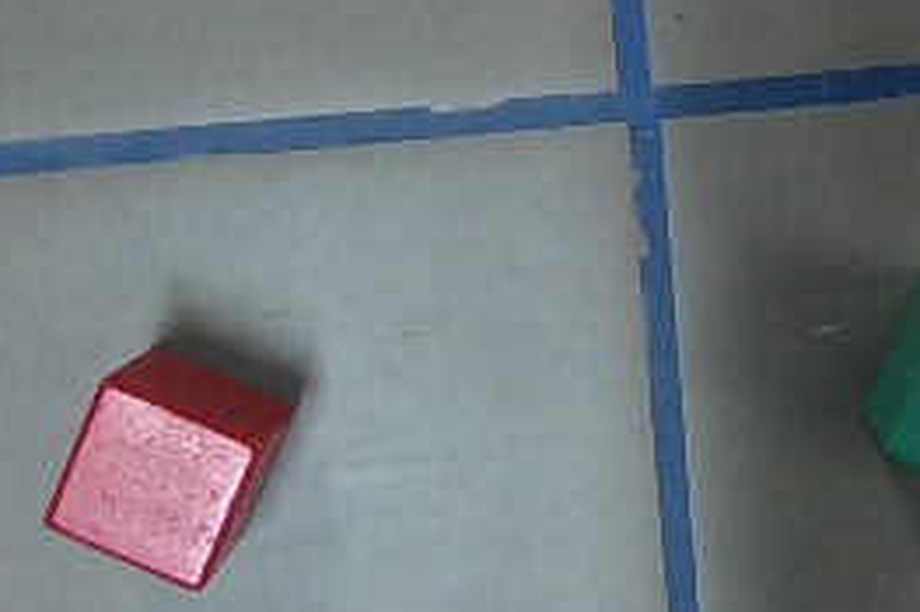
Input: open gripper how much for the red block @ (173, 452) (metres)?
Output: My estimate is 0.053 m.
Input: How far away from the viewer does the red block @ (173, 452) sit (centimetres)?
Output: The red block @ (173, 452) sits about 45.8 cm away.
